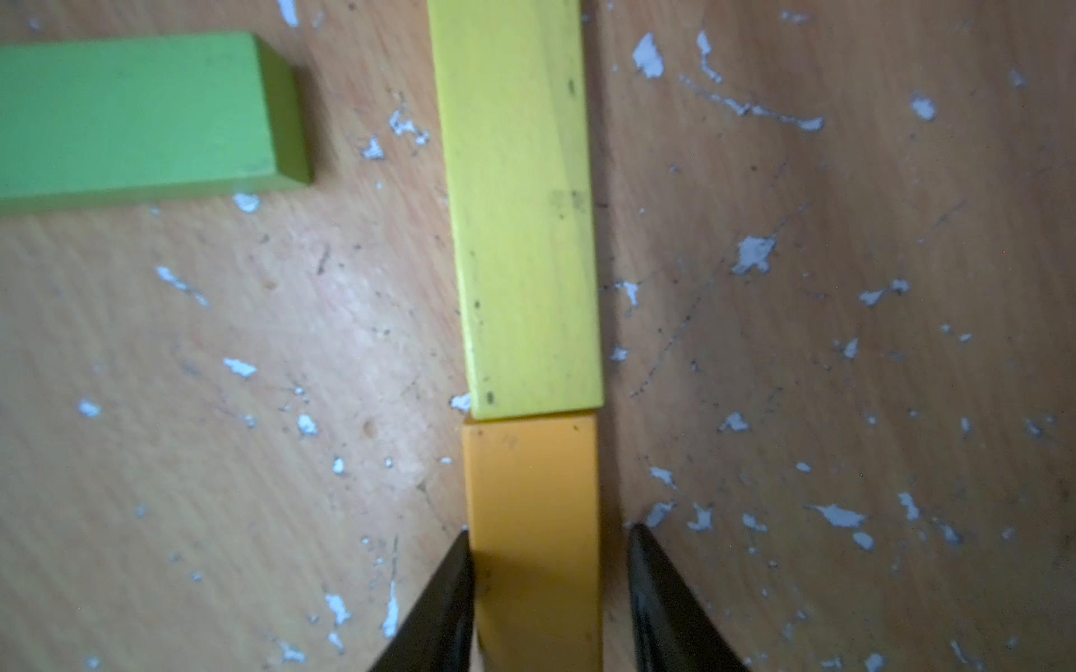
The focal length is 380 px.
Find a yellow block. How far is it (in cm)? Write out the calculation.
Position in the image: (506, 45)
Edges: (450, 210), (590, 197)
Apparent size = √((590 − 450)² + (210 − 197)²) = 141 px
Physical size ≈ 2.8 cm
Depth = focal length × physical size / apparent size = 380 × 2.8 / 141 = 7.5 cm
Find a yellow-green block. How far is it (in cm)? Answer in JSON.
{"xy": [136, 120], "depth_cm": 7.1}
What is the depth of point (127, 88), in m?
0.070
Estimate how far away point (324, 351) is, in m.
0.089
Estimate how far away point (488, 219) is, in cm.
7.5
